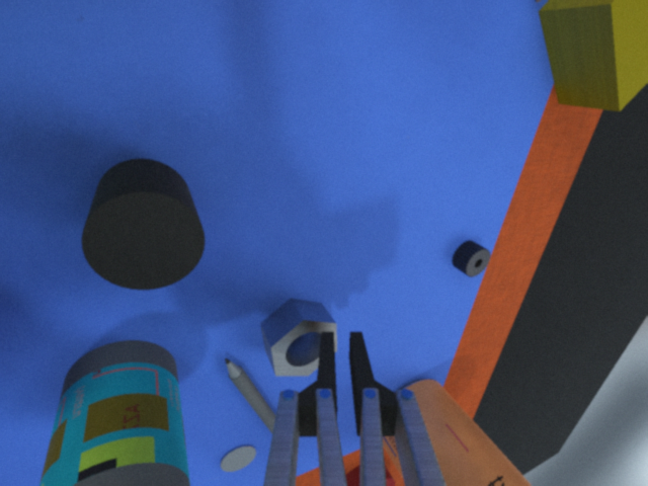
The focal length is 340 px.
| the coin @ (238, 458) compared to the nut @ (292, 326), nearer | nut |
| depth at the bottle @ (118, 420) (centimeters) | 12.6 |
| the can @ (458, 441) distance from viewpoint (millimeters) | 247 |
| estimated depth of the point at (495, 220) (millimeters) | 245 |
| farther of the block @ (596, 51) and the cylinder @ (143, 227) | block |
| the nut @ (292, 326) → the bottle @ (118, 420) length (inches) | 3.2 |
